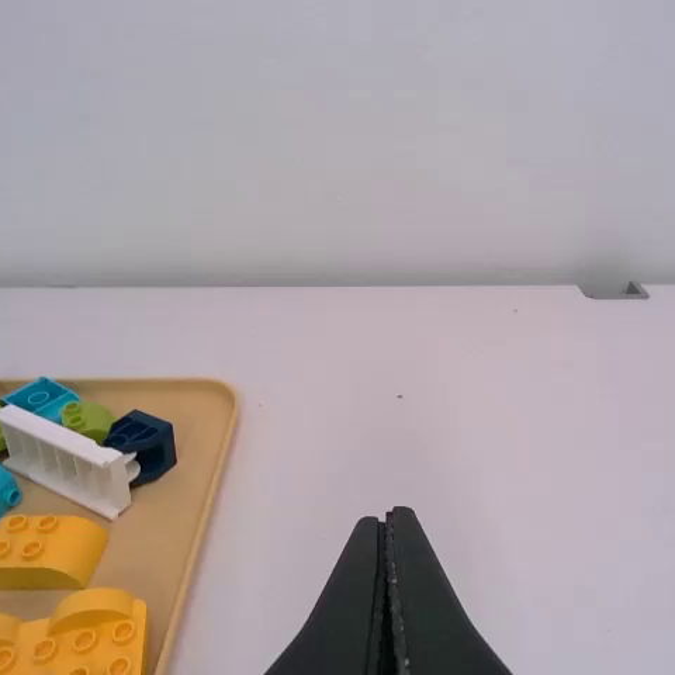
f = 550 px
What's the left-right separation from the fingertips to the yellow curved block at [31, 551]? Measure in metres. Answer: left by 0.181 metres
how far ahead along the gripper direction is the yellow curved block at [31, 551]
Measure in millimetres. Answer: 133 millimetres
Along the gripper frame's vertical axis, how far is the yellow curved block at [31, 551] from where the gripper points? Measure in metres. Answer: down by 0.147 metres
